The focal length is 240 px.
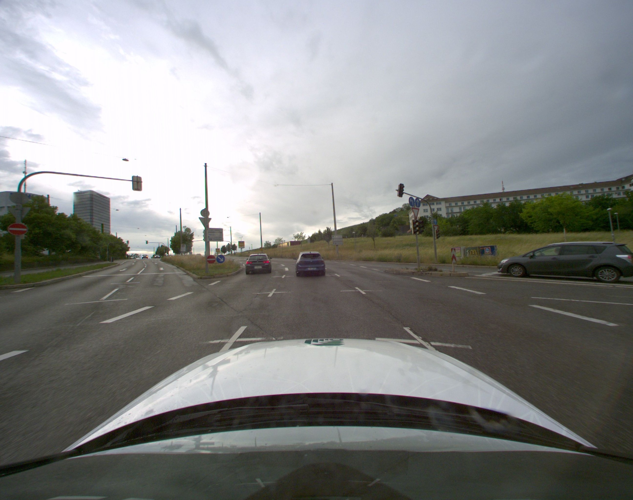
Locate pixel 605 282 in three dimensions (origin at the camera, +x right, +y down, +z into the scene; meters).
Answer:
(10.64, 1.26, 8.87)

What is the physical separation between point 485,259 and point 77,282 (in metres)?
27.7

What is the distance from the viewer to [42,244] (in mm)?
38370

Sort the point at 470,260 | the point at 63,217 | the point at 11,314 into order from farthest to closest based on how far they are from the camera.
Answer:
the point at 63,217 > the point at 470,260 > the point at 11,314

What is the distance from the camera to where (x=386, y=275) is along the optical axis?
13344 millimetres

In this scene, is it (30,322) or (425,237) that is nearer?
(30,322)

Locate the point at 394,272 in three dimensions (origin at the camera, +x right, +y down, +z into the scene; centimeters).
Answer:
(430, 139, 1391)

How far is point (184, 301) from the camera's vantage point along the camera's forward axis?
7711 mm

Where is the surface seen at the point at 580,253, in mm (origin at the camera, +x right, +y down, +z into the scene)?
(10877, 195, 9911)

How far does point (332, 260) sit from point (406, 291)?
25.7m

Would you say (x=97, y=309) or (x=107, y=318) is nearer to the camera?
(x=107, y=318)

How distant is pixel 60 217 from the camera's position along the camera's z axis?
40564mm

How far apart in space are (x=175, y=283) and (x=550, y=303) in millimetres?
15100

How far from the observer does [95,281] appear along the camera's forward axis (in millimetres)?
14180

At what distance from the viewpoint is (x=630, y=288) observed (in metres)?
7.52

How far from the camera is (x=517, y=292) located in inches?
288

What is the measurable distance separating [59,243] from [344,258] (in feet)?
156

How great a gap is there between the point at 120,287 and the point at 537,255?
19.9 metres

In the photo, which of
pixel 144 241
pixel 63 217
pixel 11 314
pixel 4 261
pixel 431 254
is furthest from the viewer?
pixel 144 241

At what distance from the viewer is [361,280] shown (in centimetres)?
1156

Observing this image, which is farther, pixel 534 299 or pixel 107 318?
pixel 534 299

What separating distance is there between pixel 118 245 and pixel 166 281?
87.1m

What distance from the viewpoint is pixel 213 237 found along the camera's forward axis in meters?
27.1
